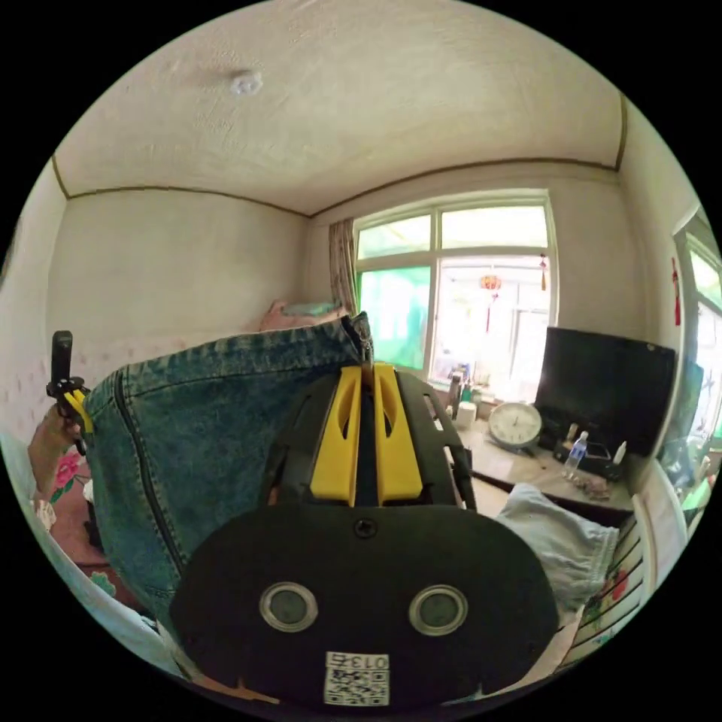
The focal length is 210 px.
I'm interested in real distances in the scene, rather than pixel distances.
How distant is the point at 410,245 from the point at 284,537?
2.39m

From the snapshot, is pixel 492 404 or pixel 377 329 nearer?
pixel 492 404

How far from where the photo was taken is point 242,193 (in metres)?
1.76

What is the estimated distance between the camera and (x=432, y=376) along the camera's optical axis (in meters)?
2.02

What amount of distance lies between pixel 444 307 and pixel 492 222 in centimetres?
100.6

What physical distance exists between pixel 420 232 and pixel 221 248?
2.29 meters

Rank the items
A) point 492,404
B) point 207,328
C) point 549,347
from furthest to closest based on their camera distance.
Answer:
1. point 207,328
2. point 492,404
3. point 549,347

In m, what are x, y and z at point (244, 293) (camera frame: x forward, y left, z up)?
(2.336, 1.509, 0.935)

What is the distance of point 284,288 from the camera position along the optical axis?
107.14 inches

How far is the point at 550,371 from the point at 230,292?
3.26m

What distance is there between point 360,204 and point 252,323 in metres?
2.02

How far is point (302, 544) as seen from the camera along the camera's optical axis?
0.133ft

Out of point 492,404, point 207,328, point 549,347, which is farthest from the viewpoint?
point 207,328

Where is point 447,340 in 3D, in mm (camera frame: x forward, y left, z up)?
(2050, -873, 277)

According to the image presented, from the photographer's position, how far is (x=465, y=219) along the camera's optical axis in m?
1.63

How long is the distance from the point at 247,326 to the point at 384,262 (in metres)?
1.88

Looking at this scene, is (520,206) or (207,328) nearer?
(520,206)

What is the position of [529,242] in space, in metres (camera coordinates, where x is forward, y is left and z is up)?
(1.336, -1.508, 1.125)

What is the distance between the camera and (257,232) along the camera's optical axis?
7.185ft

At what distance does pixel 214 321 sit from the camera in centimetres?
214.9

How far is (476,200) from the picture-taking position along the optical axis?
1469 mm

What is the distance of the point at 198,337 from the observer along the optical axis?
2044 mm
